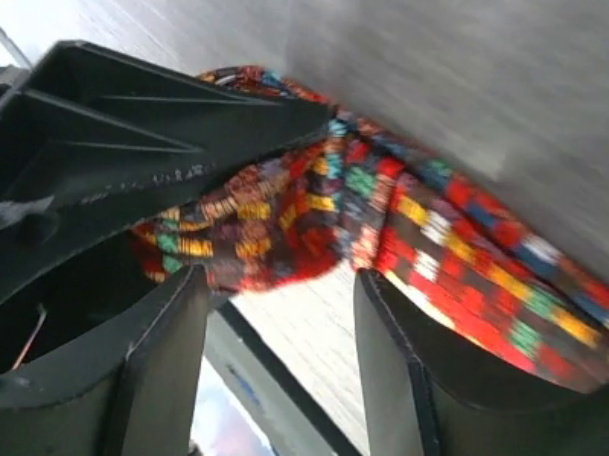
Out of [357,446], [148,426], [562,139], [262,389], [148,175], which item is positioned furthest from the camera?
[262,389]

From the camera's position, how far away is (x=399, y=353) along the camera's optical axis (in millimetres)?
91

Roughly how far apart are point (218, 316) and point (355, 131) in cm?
25.9

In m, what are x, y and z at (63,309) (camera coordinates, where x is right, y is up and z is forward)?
(-0.071, -0.024, 0.173)

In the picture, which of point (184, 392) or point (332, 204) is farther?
point (332, 204)

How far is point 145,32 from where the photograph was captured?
0.25 m

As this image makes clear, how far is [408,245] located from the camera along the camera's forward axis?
0.15m

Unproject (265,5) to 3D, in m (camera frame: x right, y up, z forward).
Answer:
(-0.011, 0.064, 0.168)

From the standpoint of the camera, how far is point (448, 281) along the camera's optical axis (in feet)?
0.49

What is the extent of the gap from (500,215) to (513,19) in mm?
43

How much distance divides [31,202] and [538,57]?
0.352 ft

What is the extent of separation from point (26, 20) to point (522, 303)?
42.0 centimetres

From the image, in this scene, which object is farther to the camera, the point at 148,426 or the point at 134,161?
the point at 134,161

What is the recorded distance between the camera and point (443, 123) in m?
0.14

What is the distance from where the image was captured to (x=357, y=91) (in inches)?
6.12

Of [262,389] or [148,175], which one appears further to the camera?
[262,389]

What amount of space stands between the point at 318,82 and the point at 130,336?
0.10 m

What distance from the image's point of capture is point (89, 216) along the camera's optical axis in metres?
0.14

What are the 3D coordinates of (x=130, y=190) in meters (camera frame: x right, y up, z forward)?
(-0.041, 0.009, 0.139)

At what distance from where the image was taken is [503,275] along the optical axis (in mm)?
134

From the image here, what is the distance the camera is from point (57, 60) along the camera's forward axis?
163 mm

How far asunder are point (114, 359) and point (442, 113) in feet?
0.29

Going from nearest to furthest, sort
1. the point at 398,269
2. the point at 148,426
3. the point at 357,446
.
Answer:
the point at 148,426
the point at 398,269
the point at 357,446
